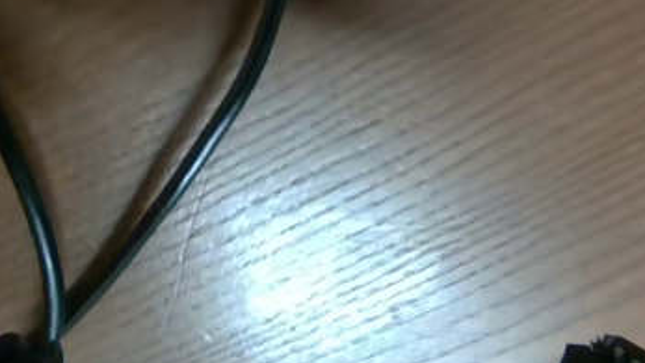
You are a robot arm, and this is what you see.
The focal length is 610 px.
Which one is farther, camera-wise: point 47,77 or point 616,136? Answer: point 616,136
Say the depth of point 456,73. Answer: 15.2 centimetres
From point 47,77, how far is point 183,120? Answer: 3.1 centimetres
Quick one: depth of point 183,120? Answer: 14.3 centimetres
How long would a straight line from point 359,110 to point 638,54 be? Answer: 7.7 centimetres
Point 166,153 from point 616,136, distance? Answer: 12.2 centimetres
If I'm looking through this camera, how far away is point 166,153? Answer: 14.6 centimetres
